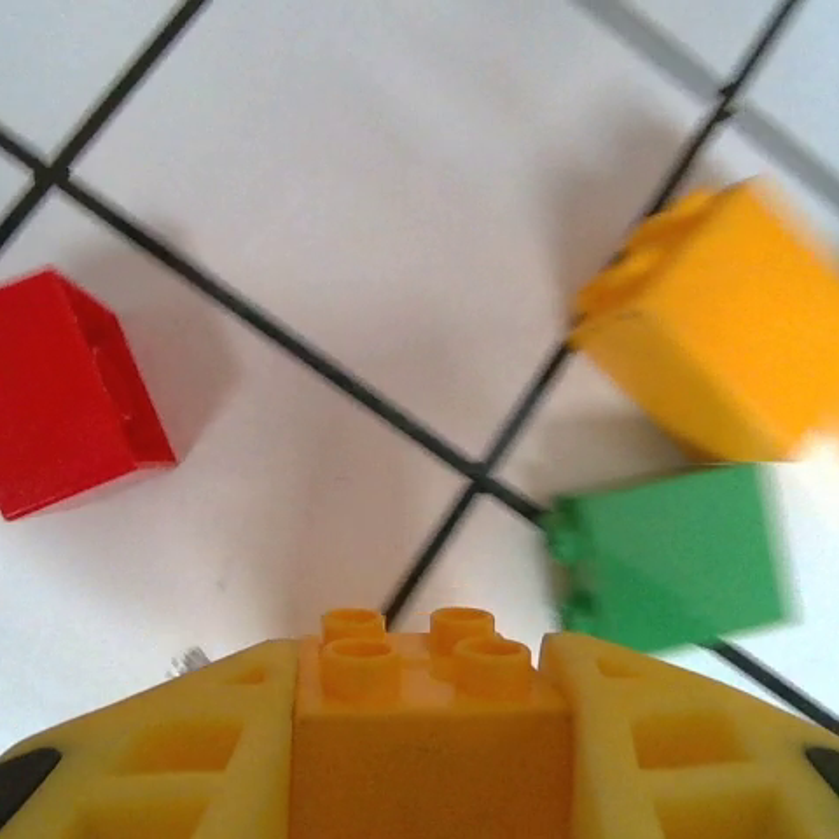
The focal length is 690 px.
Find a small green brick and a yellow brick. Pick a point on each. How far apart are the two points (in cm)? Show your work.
Small green brick: pixel (672, 560), depth ≈ 12.7 cm
Yellow brick: pixel (733, 327), depth ≈ 11.5 cm
Offset in the image plane ≈ 4.2 cm
Depth offset = 12.7 − 11.5 = 1.2 cm
Distance = √(offset in the image plane² + depth offset²) = √(4.2² + 1.2²) = 4.4 cm
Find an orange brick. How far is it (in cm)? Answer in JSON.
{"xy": [465, 747], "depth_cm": 6.7}
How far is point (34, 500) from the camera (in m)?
0.096
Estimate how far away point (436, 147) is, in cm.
14.1
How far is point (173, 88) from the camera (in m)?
0.133
